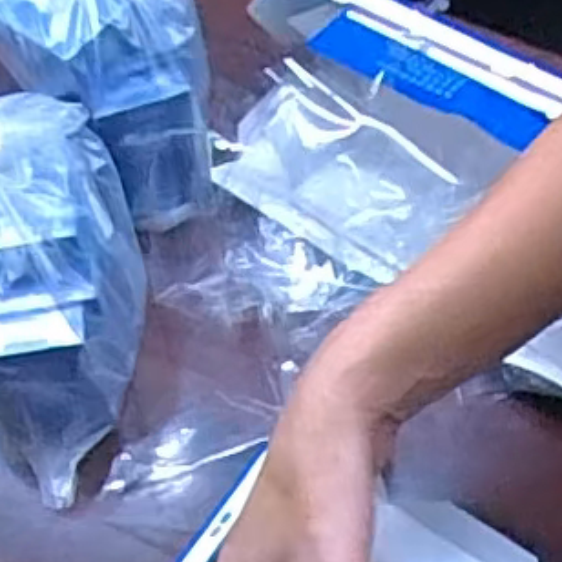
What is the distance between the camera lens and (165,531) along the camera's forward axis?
1.718 feet

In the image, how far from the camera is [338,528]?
1.174 ft

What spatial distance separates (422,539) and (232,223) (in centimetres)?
22.0

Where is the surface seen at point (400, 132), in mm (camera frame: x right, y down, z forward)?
(66, -80, 572)

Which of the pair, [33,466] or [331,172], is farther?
[331,172]

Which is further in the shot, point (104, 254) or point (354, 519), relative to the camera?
point (104, 254)

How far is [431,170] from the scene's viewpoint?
0.57m

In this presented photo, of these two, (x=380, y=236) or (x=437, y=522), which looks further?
(x=380, y=236)

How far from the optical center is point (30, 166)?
52.6 centimetres

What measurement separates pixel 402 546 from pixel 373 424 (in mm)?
178

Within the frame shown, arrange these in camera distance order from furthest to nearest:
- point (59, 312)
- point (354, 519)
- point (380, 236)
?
point (380, 236)
point (59, 312)
point (354, 519)

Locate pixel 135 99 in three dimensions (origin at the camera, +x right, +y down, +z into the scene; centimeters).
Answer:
(-8.0, -10.0, 60.3)

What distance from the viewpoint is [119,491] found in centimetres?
55.0

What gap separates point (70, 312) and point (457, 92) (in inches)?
9.21

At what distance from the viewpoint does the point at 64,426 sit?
1.819 feet

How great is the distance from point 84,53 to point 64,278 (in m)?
0.14

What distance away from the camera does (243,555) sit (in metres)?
0.38

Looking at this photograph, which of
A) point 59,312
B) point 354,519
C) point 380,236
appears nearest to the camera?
point 354,519

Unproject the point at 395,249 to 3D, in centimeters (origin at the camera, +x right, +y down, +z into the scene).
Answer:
(6.7, -1.8, 60.4)

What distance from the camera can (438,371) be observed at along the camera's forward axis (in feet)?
1.26

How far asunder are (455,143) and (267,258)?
13.3cm

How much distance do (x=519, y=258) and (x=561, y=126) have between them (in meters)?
0.05

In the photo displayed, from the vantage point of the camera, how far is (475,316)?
0.39 meters
